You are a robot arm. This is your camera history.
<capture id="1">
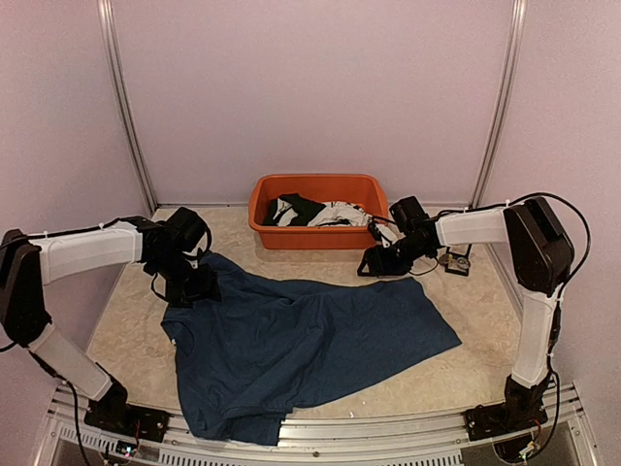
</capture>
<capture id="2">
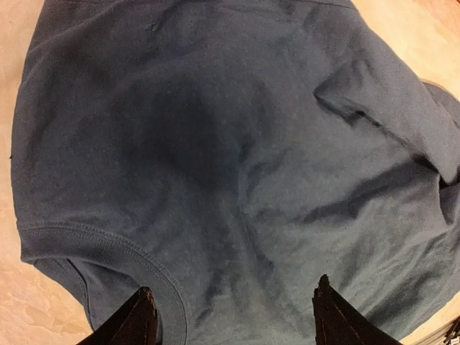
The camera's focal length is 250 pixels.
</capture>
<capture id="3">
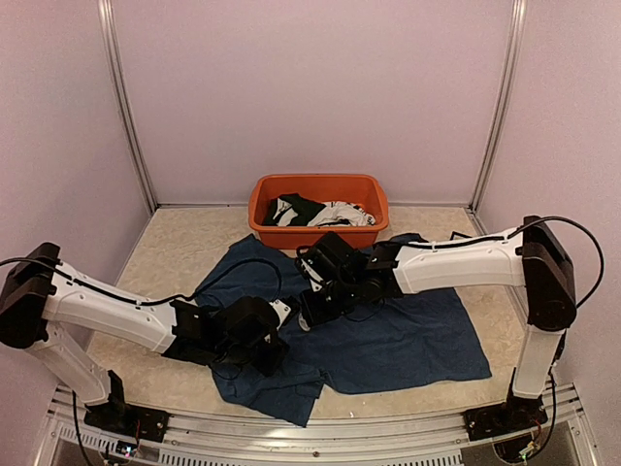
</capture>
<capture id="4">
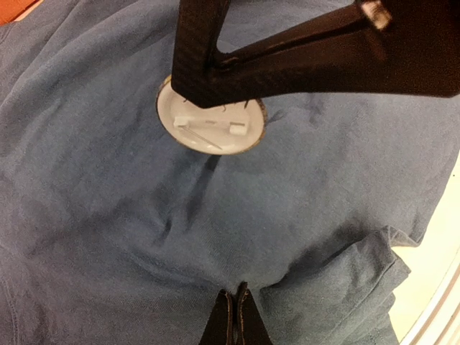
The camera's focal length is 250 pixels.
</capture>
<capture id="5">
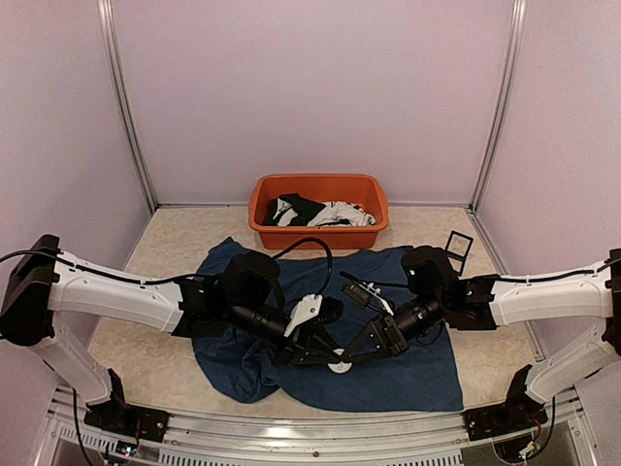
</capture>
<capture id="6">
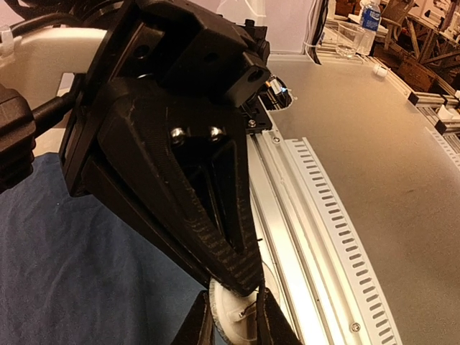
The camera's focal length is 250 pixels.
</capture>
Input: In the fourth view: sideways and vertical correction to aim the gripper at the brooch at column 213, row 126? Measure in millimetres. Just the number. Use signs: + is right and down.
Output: [-8, -61]
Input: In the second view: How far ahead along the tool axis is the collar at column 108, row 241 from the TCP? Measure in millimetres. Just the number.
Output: 43
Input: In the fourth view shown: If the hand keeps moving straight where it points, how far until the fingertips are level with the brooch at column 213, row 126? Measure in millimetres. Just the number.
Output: 31
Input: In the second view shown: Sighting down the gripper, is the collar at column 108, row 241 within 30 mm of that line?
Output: Nope
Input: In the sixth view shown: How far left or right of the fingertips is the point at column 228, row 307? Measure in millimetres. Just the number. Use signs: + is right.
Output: -2
